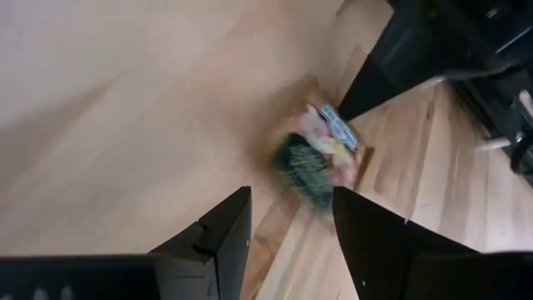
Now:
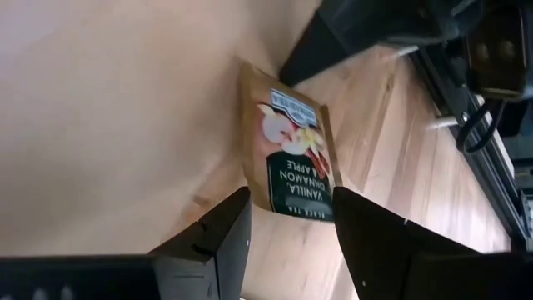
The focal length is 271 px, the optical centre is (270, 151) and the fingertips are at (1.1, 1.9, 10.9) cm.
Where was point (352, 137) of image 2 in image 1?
[395, 168]
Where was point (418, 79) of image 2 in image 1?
[460, 103]
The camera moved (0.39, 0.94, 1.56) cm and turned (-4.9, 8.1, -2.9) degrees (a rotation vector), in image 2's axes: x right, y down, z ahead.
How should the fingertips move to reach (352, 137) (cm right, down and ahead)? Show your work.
Match in image 1: (395, 168)
Lens distortion: small
Corrected for the turn = (395, 168) rotated by (4.9, -8.1, 2.9) degrees = (350, 150)
Disparity in y = 150 - 137 = 13 px
Pixels from centre = 150 - 151 = -1 px
Depth = (focal length × move down - pixels from centre × move ahead) / disparity = (271 × 0.94 - (-1) × 1.56) / 13 = (254.74 - (-1.56)) / 13 = 256.3 / 13 = 19.7 cm
Right of the camera = (x - centre x) × depth / focal length = (352 - 270) × 19.7 / 271 = 6.0 cm
Down from the camera = (y - centre y) × depth / focal length = (137 - 151) × 19.7 / 271 = -1.0 cm
From the fingertips = (right, down, depth) - fingertips = (6.0, -1.0, 19.7) - (1.1, 1.9, 10.9) = (4.9, -2.9, 8.8) cm
Would the fingertips close on that exact spot? no
